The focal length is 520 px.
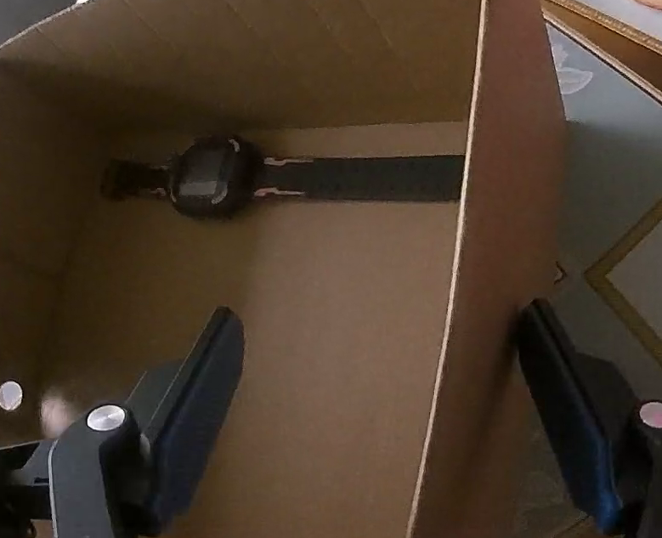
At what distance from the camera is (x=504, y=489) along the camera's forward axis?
132 millimetres

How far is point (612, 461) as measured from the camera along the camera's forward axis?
69 millimetres

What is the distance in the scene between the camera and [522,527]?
0.15 metres

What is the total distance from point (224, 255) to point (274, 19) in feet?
0.38

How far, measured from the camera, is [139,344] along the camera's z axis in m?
0.26

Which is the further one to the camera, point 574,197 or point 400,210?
point 400,210

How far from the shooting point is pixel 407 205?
207 millimetres

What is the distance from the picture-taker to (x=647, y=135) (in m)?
0.16

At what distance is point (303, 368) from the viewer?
0.693 ft

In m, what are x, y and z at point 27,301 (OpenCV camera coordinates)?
(-0.189, 0.027, 0.288)

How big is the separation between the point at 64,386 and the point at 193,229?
0.438 ft

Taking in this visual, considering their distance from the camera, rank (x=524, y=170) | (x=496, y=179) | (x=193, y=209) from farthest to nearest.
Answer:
(x=193, y=209), (x=524, y=170), (x=496, y=179)

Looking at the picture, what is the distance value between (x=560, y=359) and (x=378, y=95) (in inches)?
5.52

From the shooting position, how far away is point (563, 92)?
0.18 m

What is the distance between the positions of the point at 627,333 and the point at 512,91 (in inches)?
3.80

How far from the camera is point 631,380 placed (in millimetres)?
149

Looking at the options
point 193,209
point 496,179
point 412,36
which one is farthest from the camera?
point 193,209

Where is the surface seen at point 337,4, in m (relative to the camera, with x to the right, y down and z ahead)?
(0.001, -0.085, 0.154)

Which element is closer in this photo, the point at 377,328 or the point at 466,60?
the point at 466,60

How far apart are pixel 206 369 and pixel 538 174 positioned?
10.0cm

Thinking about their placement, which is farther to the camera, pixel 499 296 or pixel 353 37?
pixel 353 37

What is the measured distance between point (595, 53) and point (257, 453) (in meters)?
0.22

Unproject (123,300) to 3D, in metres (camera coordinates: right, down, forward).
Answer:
(-0.114, 0.020, 0.274)
